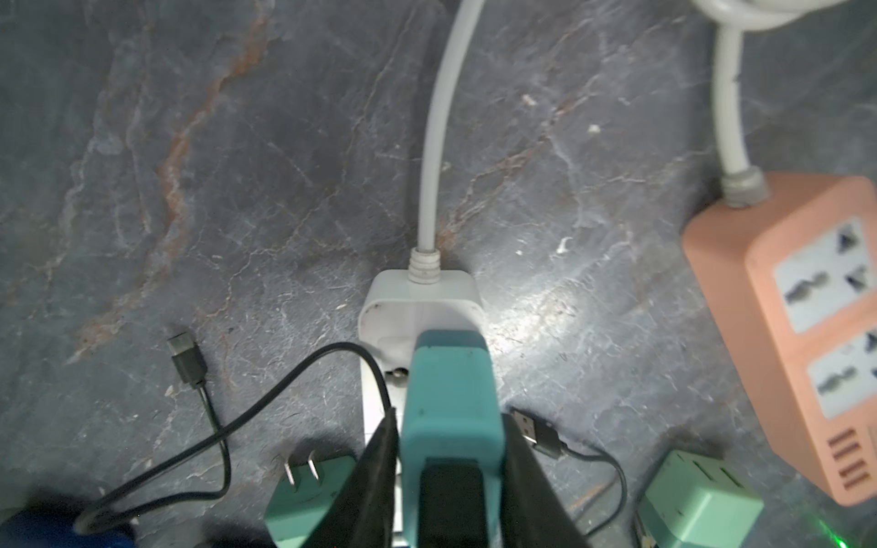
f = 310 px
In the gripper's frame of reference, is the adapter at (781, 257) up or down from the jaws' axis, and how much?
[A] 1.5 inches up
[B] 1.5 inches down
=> A
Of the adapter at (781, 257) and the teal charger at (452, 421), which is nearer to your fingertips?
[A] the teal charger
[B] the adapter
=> A
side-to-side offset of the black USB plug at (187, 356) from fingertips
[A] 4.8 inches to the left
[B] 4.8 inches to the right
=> A
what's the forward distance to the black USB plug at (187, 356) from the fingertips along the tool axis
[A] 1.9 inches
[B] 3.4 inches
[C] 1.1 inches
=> A
